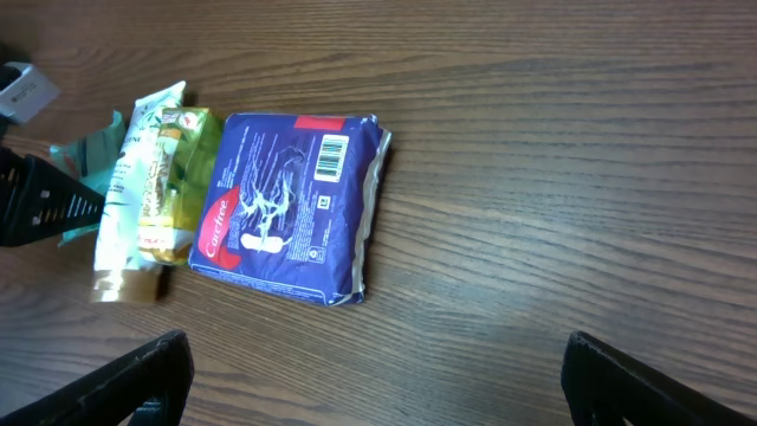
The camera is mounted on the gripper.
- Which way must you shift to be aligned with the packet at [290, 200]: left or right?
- Pretty sure it's left.
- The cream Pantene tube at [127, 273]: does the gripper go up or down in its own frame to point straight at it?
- Move the gripper down.
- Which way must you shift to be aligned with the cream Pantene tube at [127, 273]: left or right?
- Pretty sure it's left.
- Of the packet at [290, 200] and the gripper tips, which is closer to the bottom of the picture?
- The gripper tips are closer to the bottom edge than the packet at [290, 200].
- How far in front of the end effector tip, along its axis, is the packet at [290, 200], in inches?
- 6.4 inches in the pointing direction.
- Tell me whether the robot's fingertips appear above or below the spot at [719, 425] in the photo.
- The robot's fingertips appear above the spot at [719, 425] in the photo.
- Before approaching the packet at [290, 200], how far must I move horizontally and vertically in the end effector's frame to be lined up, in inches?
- It's 2.3 inches to the left and 1.1 inches down.
